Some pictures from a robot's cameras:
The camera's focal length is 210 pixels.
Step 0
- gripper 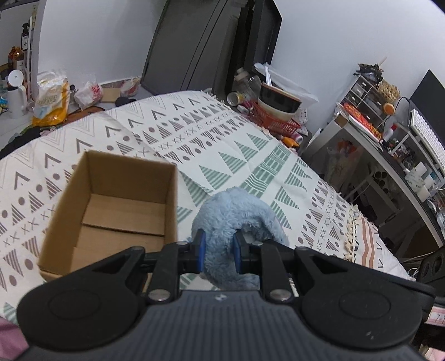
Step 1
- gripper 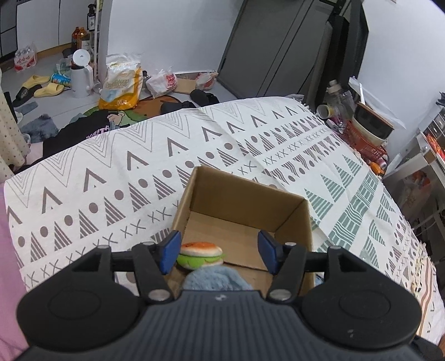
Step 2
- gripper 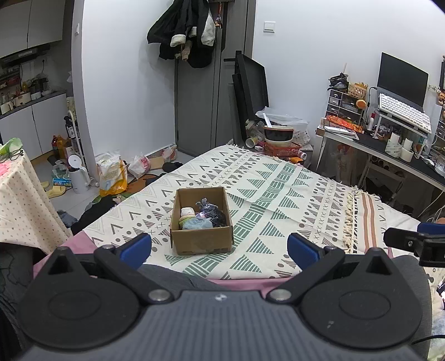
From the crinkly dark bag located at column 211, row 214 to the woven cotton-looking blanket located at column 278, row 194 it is 12.8 inches.
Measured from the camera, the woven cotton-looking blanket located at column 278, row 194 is 31.1 inches away.
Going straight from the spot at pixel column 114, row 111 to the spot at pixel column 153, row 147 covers 22.4 inches.
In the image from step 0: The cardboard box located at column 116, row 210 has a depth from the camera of 12.8 inches.
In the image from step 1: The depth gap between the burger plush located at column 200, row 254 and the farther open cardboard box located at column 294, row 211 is 2.2 inches.
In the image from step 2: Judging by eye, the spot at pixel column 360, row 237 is 23.1 inches from the camera.
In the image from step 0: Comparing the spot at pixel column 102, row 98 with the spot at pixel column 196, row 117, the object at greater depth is the spot at pixel column 102, row 98.
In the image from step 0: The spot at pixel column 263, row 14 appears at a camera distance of 24.5 inches.
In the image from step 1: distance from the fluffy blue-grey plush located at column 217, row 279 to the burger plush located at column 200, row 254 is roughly 1.4 inches
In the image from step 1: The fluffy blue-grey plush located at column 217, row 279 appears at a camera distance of 7.8 inches.
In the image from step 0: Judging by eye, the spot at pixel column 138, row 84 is 55.3 inches from the camera.
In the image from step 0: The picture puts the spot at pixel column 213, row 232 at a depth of 5.6 inches.
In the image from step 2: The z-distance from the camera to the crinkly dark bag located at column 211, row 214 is 23.4 inches.
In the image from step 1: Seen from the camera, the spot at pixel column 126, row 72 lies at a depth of 35.4 inches.
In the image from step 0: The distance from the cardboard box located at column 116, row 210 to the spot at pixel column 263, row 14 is 34.8 inches.
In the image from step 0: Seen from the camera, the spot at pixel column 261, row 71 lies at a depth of 29.6 inches.
